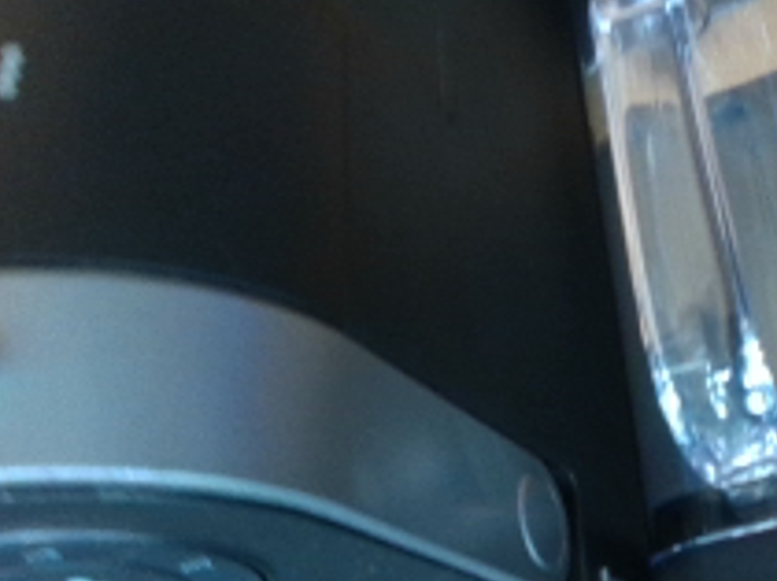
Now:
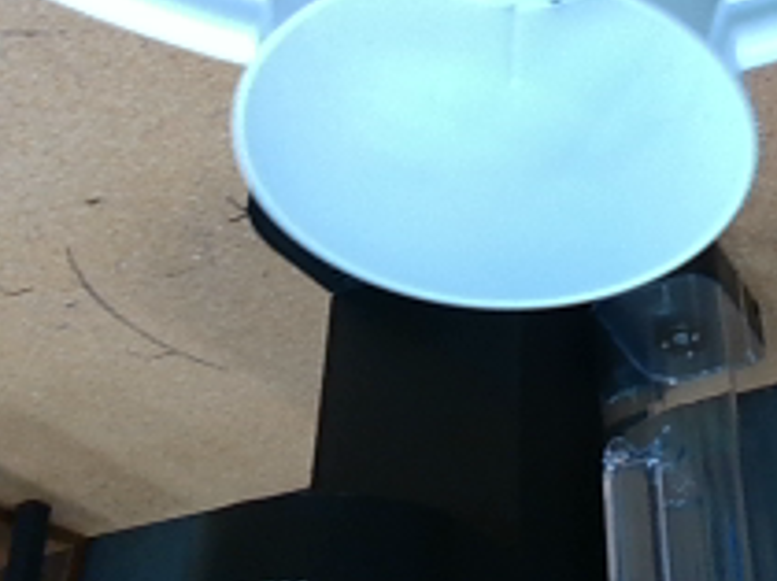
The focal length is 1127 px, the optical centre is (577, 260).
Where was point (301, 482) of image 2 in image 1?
hidden
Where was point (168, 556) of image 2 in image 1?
out of view
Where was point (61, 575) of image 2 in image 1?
out of view
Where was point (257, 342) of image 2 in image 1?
hidden
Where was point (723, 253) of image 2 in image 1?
out of view
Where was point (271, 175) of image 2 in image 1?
out of view
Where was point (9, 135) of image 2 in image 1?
out of view
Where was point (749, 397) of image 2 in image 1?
[754, 87]
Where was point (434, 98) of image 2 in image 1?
out of view
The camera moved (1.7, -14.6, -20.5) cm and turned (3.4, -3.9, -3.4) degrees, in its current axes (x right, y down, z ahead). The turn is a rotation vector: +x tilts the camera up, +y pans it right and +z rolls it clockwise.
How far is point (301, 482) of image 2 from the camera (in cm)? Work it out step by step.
Match in image 1: hidden, so can't triangulate
Estimated depth ≈ 93.4 cm
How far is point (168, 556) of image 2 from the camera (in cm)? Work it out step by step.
Match in image 1: out of view, so can't triangulate
Estimated depth ≈ 97.7 cm
